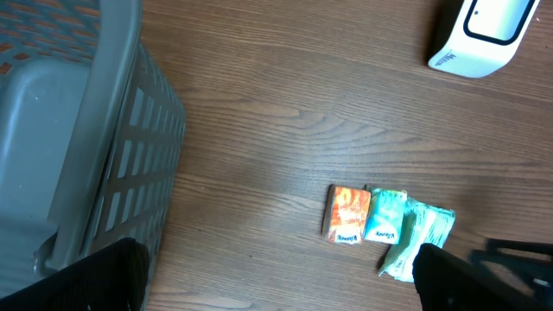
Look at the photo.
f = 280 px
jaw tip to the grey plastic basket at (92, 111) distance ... 0.094 m.
